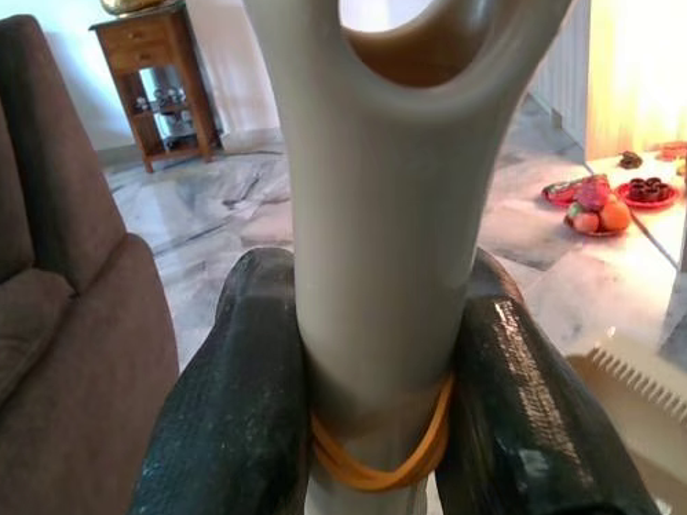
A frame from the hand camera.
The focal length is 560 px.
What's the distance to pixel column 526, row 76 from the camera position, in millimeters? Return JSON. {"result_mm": 72}
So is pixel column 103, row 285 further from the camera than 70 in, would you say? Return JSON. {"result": false}
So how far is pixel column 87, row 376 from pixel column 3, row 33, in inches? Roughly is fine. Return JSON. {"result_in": 19}
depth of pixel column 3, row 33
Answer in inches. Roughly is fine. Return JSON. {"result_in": 30}
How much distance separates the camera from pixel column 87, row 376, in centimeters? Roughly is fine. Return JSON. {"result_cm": 76}
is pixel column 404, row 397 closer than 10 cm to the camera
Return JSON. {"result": true}
